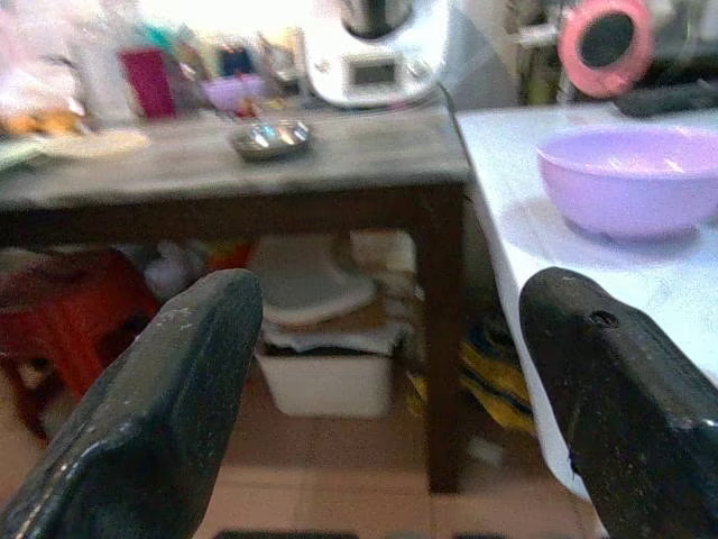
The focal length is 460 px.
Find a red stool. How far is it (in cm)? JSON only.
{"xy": [73, 309], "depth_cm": 85.9}
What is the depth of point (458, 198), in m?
0.569
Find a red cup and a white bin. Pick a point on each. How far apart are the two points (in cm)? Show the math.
Red cup: pixel (143, 64), depth ≈ 101.7 cm
White bin: pixel (344, 386), depth ≈ 101.3 cm
Offset across the image ≈ 84.6 cm
Depth offset = 101.7 − 101.3 = 0.4 cm
Total distance = √(offset across the image² + depth offset²) = √(84.6² + 0.4²) = 84.6 cm
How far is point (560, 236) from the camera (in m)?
0.363
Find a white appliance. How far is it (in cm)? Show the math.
Location: (393, 67)
Opposite edges: (304, 53), (445, 53)
Apparent size = 445 − 304 = 141 px
Real size ≈ 27.6 cm
Depth = focal length × real size / apparent size = 460 × 27.6 / 141 = 90.0 cm
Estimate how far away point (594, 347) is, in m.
0.073
